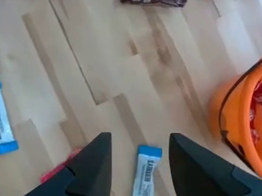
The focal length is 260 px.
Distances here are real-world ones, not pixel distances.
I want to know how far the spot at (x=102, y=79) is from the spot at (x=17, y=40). About 12.7 centimeters apart.
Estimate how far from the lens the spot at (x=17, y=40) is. Looks like 34.8 centimeters.
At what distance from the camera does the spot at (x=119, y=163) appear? Around 36.9 centimeters.
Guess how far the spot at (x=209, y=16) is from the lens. Roughly 40.6 centimeters from the viewpoint.
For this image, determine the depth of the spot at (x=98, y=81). About 36.8 centimeters.
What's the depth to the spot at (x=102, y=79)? Depth: 36.9 centimeters.
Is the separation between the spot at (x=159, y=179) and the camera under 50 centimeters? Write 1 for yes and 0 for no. 1
